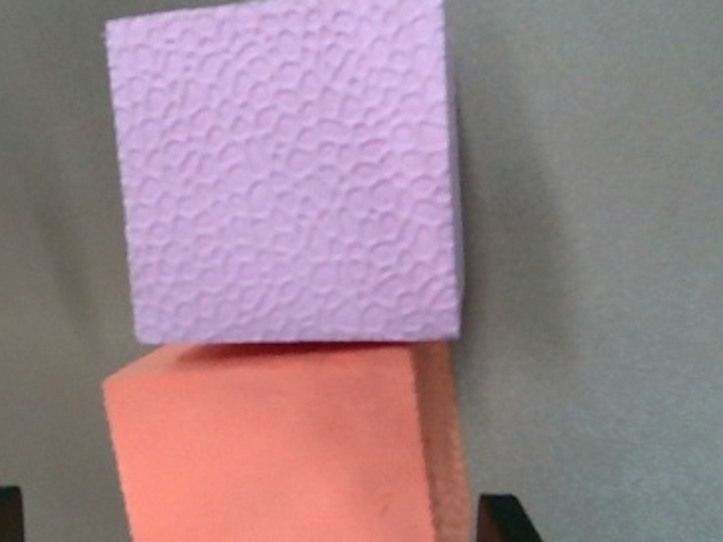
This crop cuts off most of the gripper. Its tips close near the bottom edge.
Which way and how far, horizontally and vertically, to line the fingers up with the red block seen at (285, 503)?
right: 0.7 centimetres / up: 1.5 centimetres
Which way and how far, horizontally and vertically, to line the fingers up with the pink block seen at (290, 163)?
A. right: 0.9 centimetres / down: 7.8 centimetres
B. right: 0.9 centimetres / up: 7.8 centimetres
B
